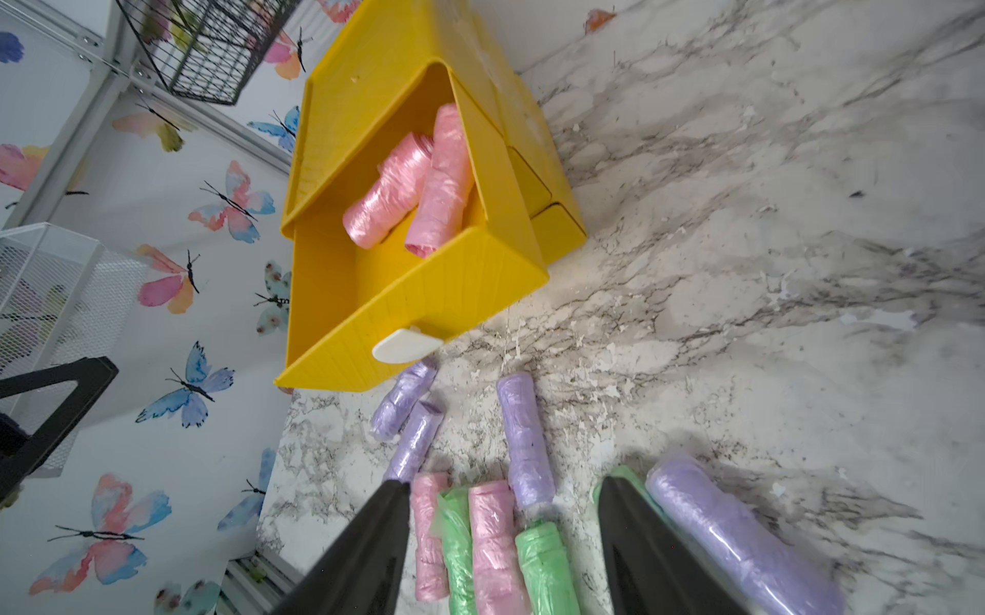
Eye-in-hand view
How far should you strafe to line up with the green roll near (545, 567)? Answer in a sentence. The lateral move that lines the hand up with the green roll near (545, 567) is 3.8 centimetres to the right.
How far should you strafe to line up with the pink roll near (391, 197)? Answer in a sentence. The lateral move that lines the hand up with the pink roll near (391, 197) is 8.5 centimetres to the left.
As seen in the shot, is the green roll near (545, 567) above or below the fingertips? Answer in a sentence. The green roll near (545, 567) appears below the fingertips in the shot.
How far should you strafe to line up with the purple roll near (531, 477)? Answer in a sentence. The lateral move that lines the hand up with the purple roll near (531, 477) is 3.0 centimetres to the right.
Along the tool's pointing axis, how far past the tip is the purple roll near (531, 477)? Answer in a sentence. Measured along the approach axis, the fingertips are short of the purple roll near (531, 477) by 13.9 centimetres.
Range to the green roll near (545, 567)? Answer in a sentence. Measured from the camera, the green roll near (545, 567) is 26.8 centimetres away.
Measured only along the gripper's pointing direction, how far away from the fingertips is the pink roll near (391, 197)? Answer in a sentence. Moving straight along its axis, the tool tip reaches the level of the pink roll near (391, 197) after 21.8 centimetres.
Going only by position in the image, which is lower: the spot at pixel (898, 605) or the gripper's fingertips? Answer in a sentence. The spot at pixel (898, 605) is lower in the image.
